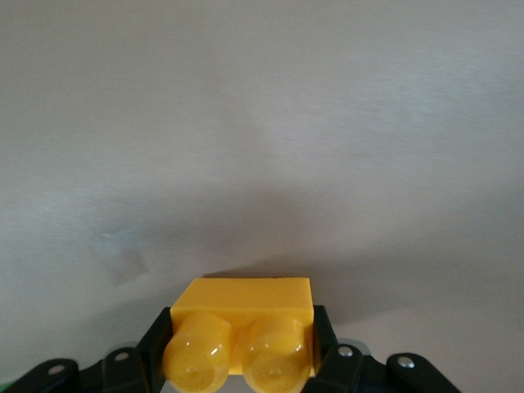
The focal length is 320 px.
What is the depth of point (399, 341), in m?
0.172
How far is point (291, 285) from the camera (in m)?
0.158
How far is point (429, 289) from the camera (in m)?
0.168
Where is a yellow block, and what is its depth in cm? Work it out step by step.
Position in the image: (248, 327)
Edges: (174, 335), (312, 335)
Apparent span = 312 - 174 = 138 px
Actual span: about 5.6 cm
Depth = focal length * actual span / apparent span = 320 * 5.6 / 138 = 13.0 cm
